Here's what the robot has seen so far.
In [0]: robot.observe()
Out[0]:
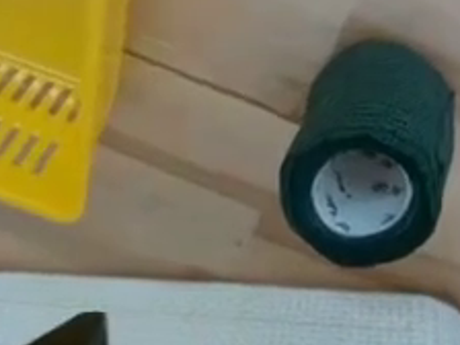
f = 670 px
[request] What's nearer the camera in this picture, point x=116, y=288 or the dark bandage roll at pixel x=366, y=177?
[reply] It's the dark bandage roll at pixel x=366, y=177.
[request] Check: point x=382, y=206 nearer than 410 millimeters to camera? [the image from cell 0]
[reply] Yes.
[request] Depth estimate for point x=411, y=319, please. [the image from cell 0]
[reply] 247 millimeters or so.
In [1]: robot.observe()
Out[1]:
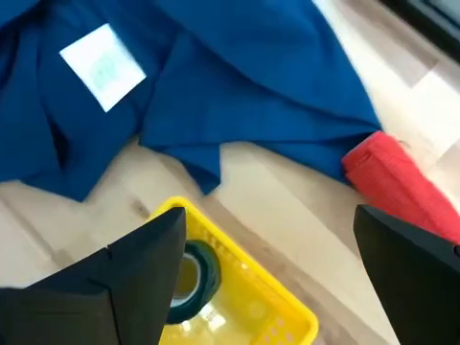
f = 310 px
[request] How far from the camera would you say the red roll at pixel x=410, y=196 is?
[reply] Around 203 millimeters.
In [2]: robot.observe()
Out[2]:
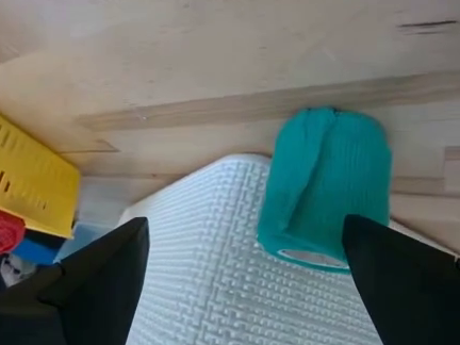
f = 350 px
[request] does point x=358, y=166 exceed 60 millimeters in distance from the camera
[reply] Yes.
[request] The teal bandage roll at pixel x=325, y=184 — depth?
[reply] That's 124 millimeters.
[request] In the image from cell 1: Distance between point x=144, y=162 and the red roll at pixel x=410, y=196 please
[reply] Around 199 millimeters.
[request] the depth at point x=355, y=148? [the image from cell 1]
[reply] Estimated at 221 millimeters.
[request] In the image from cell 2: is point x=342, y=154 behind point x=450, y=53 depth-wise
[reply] Yes.
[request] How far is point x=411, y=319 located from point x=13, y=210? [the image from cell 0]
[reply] Somewhere around 182 millimeters.
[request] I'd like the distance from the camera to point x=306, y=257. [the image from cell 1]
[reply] About 231 millimeters.
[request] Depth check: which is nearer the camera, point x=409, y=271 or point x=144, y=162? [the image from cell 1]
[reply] Point x=409, y=271 is the nearer one.
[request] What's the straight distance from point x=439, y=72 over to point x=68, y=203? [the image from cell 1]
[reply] It's about 328 millimeters.
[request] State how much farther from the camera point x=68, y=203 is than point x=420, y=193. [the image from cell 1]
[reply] That's about 52 millimeters.
